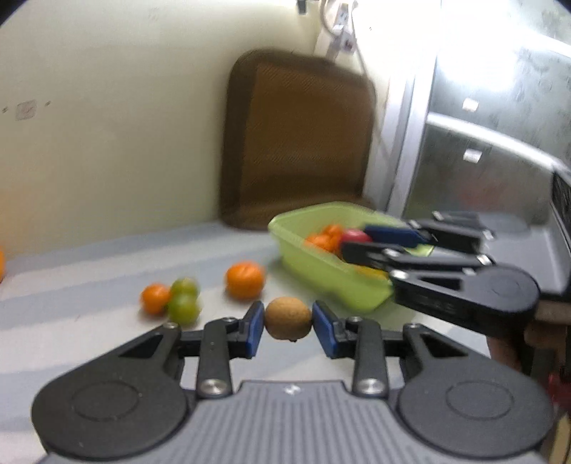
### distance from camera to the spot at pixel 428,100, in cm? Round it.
About 52 centimeters.

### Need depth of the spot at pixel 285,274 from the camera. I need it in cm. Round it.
About 33 centimeters.

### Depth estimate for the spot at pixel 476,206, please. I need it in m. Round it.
About 0.50 meters.

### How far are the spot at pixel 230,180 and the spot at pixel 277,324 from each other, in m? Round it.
About 0.36 meters.

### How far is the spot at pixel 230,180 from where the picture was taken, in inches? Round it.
About 17 inches.

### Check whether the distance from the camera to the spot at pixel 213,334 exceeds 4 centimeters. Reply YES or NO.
YES.

